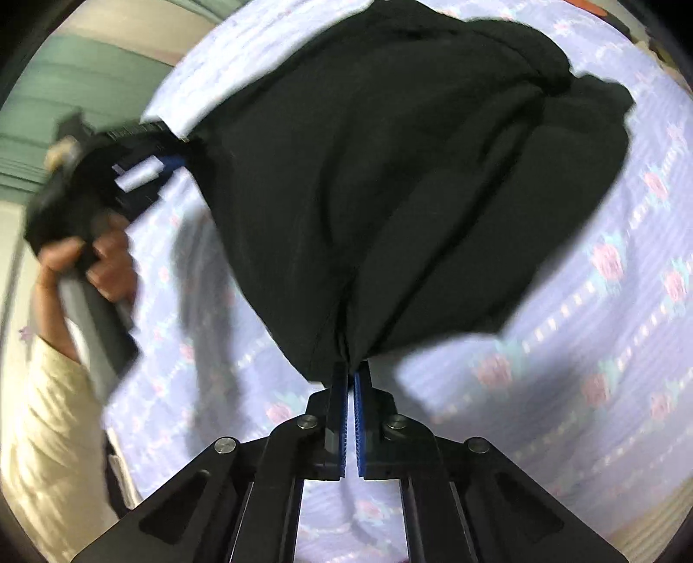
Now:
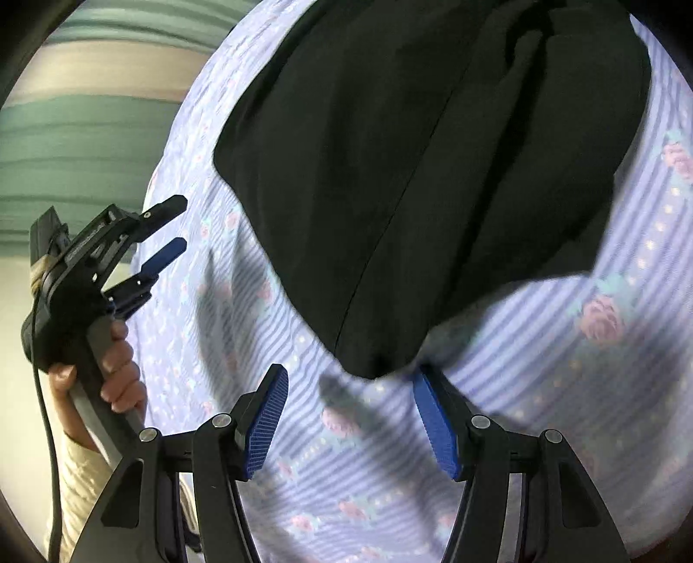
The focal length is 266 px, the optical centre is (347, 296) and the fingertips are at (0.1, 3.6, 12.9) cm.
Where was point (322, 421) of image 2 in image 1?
[266, 412]
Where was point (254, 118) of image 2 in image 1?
[240, 120]
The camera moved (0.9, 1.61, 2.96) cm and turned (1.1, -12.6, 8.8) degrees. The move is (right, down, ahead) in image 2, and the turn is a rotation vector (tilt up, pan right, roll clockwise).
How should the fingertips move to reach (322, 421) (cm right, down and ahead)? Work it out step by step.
Match in image 1: (266, 412)
Lens distortion: too large to triangulate
Depth ≈ 13.8 cm
Right of the camera ≈ -1.4 cm
Down from the camera ≈ 7.0 cm
Offset = (right, down, depth) − fingertips = (-1.4, 7.0, 13.8) − (0.1, 3.6, 12.9) = (-1.5, 3.4, 0.9) cm
Between the fingers? no
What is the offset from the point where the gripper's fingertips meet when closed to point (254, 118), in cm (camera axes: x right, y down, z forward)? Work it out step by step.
Match in image 1: (240, 120)
Lens distortion: too large to triangulate
Depth ≈ 17.7 cm
Right of the camera ≈ -7.9 cm
Down from the camera ≈ -15.0 cm
Offset = (right, down, depth) − fingertips = (-7.9, -15.0, 17.7) − (0.1, 3.6, 12.9) = (-8.0, -18.6, 4.8) cm
Between the fingers? no
